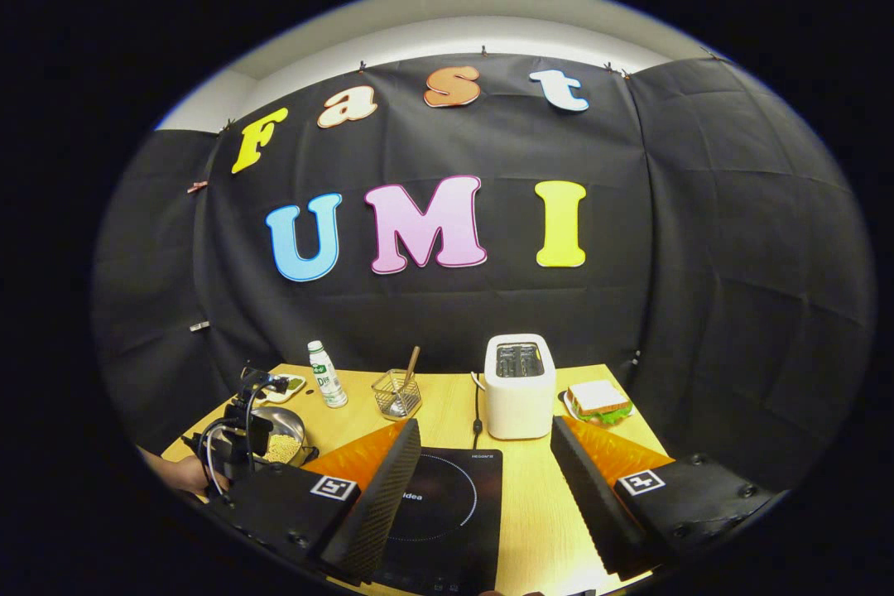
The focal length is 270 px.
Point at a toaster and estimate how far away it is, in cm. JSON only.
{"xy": [519, 365], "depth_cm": 48.7}
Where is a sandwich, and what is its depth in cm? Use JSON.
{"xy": [597, 402], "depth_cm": 46.5}
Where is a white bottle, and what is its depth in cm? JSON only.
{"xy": [324, 371], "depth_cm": 55.7}
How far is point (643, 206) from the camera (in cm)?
80.6
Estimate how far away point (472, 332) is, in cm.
86.2
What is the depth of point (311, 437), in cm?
44.3
